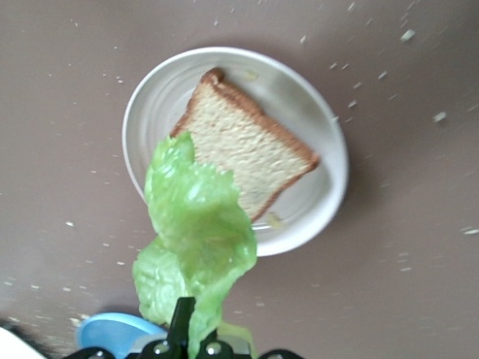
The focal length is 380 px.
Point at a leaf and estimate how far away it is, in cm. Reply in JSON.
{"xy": [191, 240], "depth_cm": 14.5}
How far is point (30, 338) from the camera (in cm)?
67.9
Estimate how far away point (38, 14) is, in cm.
33.3
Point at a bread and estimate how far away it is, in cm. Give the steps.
Pixel: (246, 147)
Opposite edges: (193, 92), (286, 188)
Apparent size = √((286 - 193)² + (188 - 92)²) = 134 px
Real size ≈ 11.0 cm
Distance = focal length · real size / apparent size = 380 · 11.0 / 134 = 31.2 cm
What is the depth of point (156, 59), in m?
0.320
